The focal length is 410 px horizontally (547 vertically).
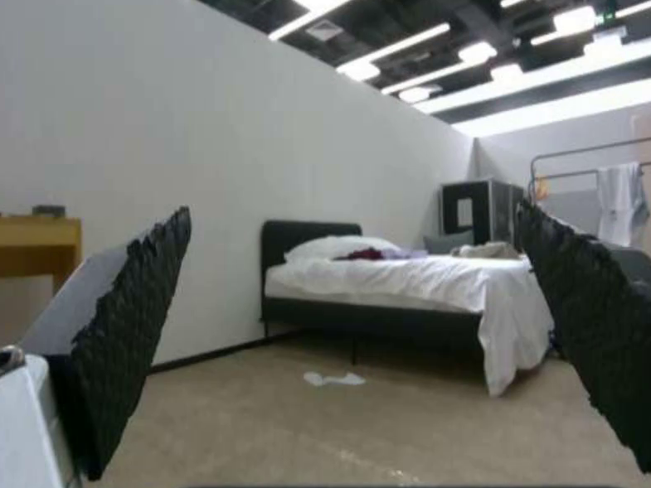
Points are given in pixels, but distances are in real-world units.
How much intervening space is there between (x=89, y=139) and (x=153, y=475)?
1.73 meters

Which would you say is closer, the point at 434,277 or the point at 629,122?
the point at 434,277

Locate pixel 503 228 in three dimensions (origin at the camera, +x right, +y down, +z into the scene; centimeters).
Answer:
(255.3, -17.5, 577.2)

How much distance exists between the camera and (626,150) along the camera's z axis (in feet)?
17.01

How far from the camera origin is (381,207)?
16.117ft

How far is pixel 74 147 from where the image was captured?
2.44m

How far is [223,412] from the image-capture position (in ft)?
6.85

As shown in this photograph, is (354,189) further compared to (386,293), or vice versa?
(354,189)

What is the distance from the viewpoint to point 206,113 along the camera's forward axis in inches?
123.86

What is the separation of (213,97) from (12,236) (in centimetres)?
166.2

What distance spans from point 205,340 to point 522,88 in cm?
644.8

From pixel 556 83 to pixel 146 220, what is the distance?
6.77 meters

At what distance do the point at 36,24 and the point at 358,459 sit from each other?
8.299 feet

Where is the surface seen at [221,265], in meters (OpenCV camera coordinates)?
(-0.819, 0.124, 3.194)

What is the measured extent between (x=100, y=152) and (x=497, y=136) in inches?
241.47

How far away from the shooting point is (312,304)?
3126mm

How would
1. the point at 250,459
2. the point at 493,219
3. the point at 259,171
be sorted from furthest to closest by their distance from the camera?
the point at 493,219
the point at 259,171
the point at 250,459

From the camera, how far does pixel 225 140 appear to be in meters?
3.27

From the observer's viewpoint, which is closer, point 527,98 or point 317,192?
point 317,192

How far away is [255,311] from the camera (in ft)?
11.24

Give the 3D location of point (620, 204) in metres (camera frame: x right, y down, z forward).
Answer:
(2.911, -0.297, 3.951)

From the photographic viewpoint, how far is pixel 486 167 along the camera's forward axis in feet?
22.61

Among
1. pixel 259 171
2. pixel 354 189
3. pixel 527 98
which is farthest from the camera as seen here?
pixel 527 98
